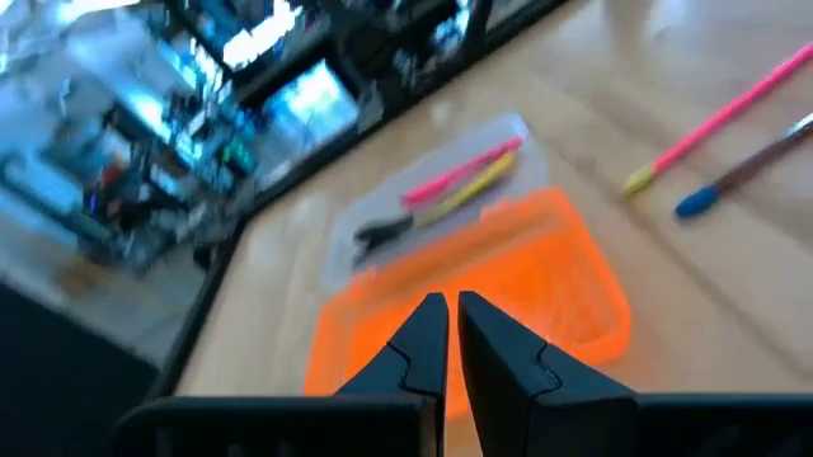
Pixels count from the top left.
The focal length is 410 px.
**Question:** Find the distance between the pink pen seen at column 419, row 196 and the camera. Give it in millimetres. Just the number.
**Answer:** 443

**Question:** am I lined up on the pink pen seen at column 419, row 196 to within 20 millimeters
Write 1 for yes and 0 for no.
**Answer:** 0

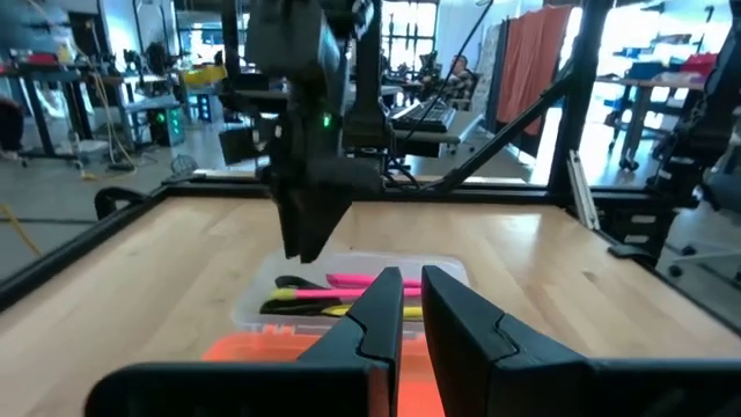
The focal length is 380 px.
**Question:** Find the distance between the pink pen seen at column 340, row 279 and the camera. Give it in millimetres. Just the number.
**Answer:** 417

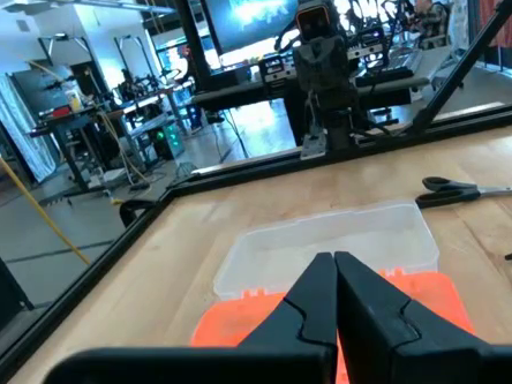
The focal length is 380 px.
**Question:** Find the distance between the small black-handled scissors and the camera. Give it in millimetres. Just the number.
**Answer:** 492

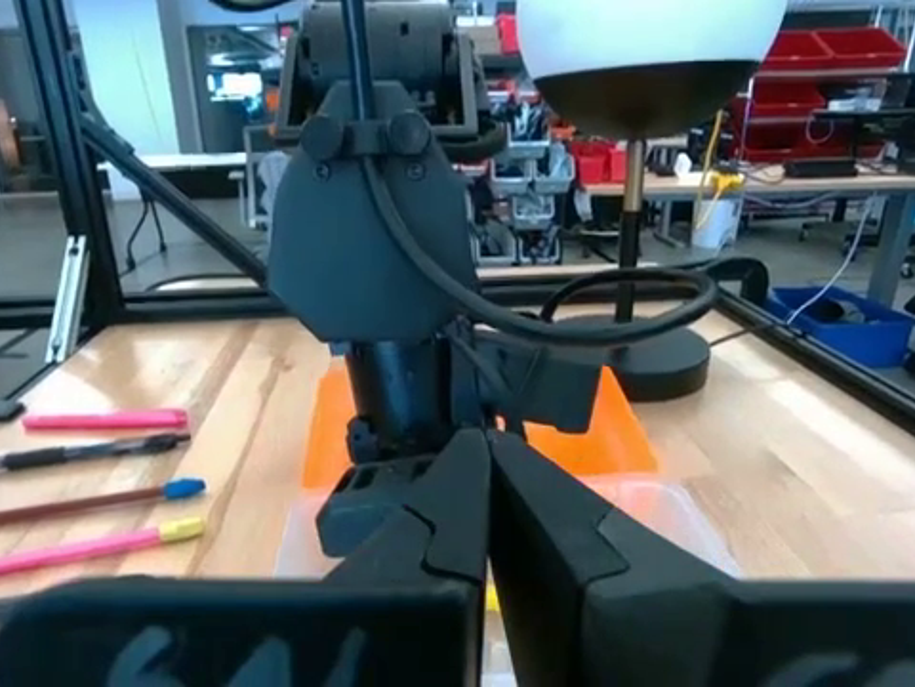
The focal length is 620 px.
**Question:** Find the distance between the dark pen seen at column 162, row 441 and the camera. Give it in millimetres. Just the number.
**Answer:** 461

